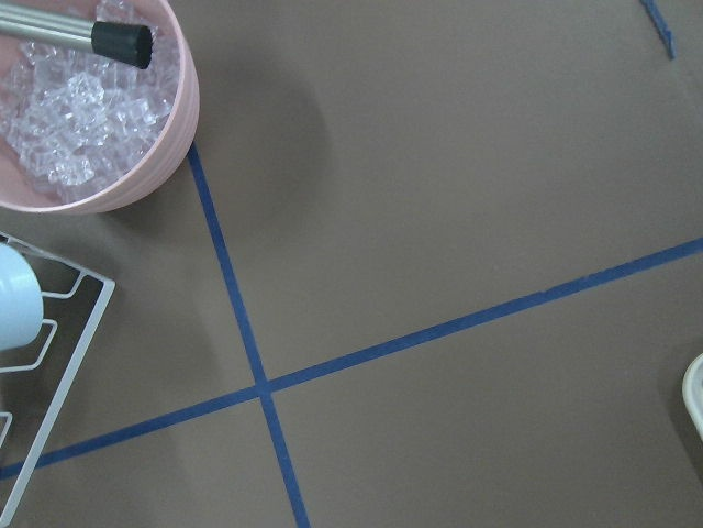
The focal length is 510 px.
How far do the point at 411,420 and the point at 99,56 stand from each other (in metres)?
0.38

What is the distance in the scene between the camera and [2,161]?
40.8 cm

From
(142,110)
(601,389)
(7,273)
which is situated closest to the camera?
(7,273)

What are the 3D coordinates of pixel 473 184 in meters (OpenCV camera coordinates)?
(0.098, -0.067, 0.412)

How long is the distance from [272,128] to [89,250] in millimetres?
193

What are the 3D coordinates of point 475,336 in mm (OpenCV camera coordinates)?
(95, 53, 396)

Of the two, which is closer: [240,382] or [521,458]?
[521,458]

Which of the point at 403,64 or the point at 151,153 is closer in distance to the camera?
the point at 151,153

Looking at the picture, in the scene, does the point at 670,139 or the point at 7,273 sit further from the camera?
the point at 670,139

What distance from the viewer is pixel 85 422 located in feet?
1.40

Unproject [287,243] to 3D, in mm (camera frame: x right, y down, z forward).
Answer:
(-54, -19, 426)

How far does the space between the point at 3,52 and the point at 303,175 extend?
10.49 inches

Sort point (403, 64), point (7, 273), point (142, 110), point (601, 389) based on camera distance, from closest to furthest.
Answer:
point (7, 273) → point (601, 389) → point (142, 110) → point (403, 64)

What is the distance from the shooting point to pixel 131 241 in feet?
1.46

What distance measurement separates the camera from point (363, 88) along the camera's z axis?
0.44 m

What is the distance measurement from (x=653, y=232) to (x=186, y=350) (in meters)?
0.38

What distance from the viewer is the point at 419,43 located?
43.5 cm

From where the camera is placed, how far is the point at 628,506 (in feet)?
1.20

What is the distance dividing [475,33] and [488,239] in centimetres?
17.6

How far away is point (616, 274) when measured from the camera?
38.9 centimetres

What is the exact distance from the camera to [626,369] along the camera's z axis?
0.38 m

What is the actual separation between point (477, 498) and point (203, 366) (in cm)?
23.7

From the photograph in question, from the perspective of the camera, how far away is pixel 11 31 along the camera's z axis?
1.197 ft
